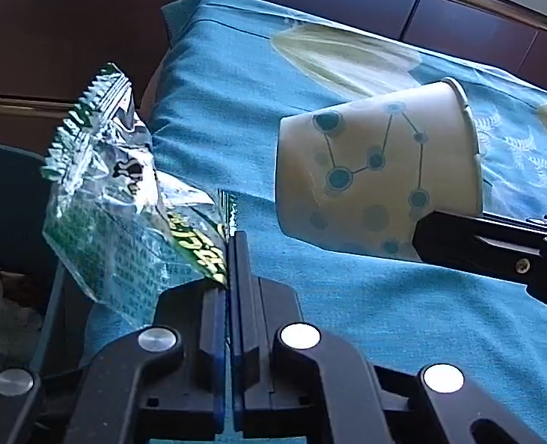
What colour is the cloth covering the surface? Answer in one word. Blue
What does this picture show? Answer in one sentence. Black gripper fingers hold a crinkled, shiny wrapper while another black gripper at the right holds a paper cup on its side, above a cloth-covered surface.
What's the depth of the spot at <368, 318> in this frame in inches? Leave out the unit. 9.0
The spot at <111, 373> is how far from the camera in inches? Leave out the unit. 2.9
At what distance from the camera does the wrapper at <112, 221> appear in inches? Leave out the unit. 3.5
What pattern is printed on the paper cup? Dots, some joined by lines
